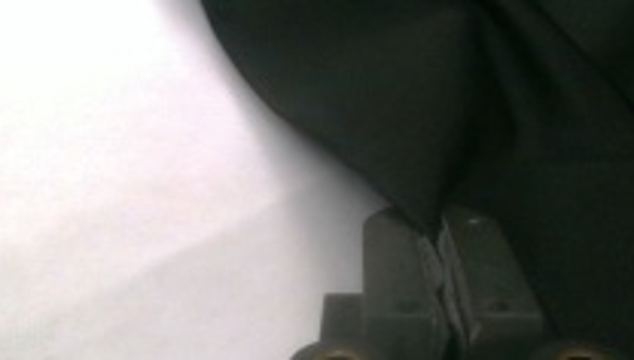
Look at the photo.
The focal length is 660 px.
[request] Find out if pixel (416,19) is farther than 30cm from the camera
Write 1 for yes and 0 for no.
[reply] 0
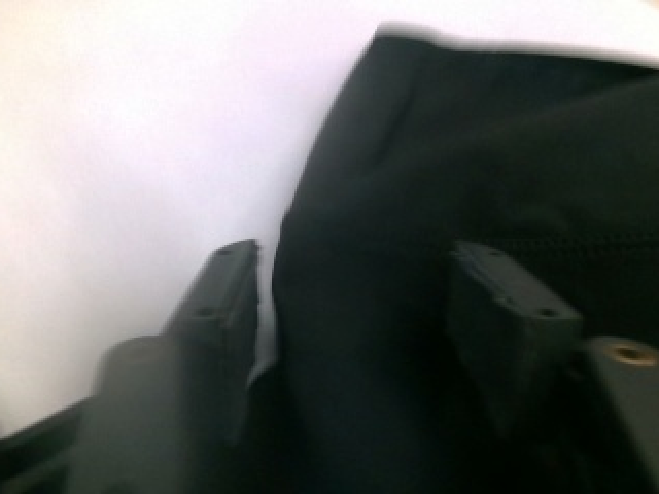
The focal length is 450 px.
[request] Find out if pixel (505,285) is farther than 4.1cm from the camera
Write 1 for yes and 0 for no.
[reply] 1
